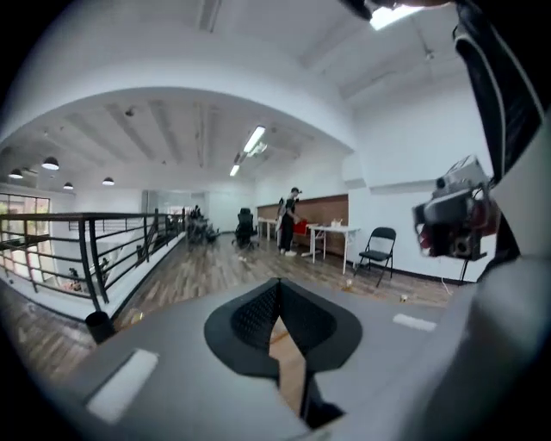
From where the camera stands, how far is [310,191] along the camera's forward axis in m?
3.40

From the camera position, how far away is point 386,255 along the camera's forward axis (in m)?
1.50

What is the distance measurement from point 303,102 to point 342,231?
6.420 feet

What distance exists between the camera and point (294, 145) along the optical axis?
369.8 centimetres

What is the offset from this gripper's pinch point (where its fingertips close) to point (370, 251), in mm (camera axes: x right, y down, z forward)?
(1464, 519, 1629)

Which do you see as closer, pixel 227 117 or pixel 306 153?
pixel 227 117

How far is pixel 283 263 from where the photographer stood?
253.8 centimetres

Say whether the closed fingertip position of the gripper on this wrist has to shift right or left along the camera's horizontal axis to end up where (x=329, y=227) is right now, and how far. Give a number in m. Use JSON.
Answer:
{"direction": "right", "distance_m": 0.963}

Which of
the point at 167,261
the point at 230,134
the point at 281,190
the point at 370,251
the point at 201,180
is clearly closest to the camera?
the point at 370,251

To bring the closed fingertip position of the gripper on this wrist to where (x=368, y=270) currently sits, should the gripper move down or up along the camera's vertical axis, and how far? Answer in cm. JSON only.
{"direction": "down", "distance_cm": 93.2}

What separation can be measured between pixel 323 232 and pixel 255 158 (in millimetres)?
3717

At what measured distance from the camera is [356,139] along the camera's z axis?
2004mm

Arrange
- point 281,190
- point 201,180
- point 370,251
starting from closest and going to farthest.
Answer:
point 370,251 → point 281,190 → point 201,180

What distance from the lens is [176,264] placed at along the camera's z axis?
2114 millimetres

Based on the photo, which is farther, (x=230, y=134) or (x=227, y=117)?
(x=230, y=134)

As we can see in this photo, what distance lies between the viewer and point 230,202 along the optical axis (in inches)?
245.11

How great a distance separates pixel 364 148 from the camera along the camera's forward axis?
1958 mm

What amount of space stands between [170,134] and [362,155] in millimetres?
5285

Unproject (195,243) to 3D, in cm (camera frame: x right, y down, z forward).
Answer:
(-276.0, 94.3, 393.7)

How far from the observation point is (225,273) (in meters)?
2.02

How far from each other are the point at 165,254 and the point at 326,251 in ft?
12.82

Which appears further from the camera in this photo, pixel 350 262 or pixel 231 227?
pixel 231 227

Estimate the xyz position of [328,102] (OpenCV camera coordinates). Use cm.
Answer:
(84.0, -184.5, 163.2)

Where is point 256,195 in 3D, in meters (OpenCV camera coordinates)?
(-1.015, -1.005, 6.477)

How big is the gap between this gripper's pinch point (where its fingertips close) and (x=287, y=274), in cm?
218.3

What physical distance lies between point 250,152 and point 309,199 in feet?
7.10

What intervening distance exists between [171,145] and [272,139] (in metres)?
3.62
